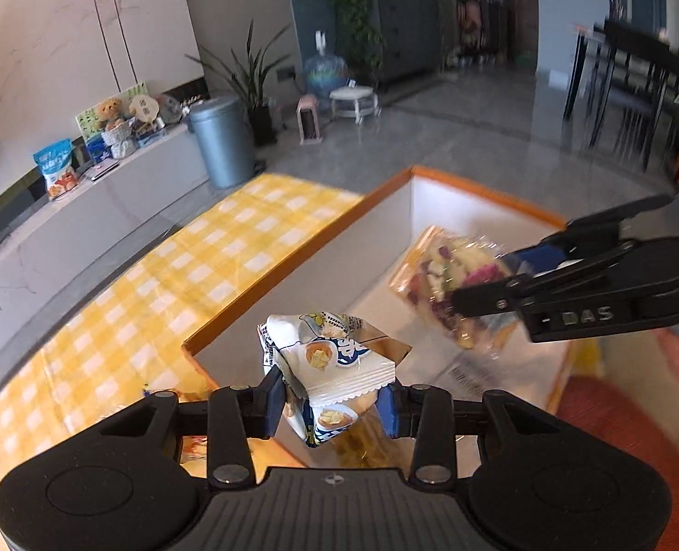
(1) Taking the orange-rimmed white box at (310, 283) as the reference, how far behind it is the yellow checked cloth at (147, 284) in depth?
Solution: 0.13 meters
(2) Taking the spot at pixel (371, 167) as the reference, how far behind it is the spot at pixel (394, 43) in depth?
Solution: 0.70 meters
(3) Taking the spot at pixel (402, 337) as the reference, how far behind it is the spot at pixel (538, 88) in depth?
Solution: 2.26 meters
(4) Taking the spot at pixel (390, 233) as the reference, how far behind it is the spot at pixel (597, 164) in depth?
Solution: 1.02 meters
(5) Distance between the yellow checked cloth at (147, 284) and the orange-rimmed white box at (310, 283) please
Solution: 0.27 meters
